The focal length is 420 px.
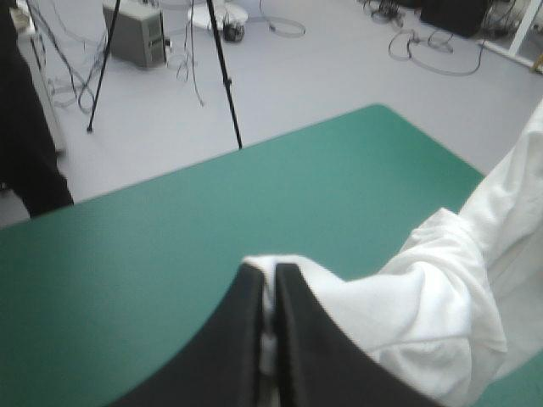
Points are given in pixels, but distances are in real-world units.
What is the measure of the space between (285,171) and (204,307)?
35.0 cm

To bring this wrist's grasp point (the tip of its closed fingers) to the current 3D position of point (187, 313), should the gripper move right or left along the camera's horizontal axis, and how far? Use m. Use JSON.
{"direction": "left", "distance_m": 0.123}

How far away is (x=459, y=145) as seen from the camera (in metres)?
2.32

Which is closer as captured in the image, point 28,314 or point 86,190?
point 28,314

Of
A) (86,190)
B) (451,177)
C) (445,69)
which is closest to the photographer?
(451,177)

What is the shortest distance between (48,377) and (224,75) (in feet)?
5.01

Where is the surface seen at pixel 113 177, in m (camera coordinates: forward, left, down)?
(2.066, 0.759, -0.024)

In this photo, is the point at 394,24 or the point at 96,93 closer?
the point at 96,93

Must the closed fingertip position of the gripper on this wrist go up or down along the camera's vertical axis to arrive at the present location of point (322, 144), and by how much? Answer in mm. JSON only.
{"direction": "up", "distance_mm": 119}

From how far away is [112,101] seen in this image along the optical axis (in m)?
2.54

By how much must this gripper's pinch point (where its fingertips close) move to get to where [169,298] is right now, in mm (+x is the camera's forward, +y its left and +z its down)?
(528, 154, 147)

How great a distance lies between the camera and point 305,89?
8.776 feet

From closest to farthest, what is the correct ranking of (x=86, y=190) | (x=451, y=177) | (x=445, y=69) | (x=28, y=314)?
(x=28, y=314) → (x=451, y=177) → (x=86, y=190) → (x=445, y=69)

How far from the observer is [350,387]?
0.06 m

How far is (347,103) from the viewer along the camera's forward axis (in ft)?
8.46

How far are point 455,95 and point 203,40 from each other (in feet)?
6.00

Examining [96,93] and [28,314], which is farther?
[96,93]

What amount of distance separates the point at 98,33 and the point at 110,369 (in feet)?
9.84

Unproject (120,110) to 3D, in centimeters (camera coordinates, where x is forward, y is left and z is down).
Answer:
(246.7, 86.5, -42.1)

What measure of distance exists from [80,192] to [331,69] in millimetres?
1788

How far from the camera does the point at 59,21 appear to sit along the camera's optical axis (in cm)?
317.4

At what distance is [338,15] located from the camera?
3539 millimetres

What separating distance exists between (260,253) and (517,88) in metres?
2.80

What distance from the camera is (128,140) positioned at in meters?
2.28

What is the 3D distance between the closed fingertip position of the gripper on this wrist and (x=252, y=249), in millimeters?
613

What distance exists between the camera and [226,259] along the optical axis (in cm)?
70.8

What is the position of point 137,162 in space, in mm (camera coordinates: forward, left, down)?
(2155, 671, -103)
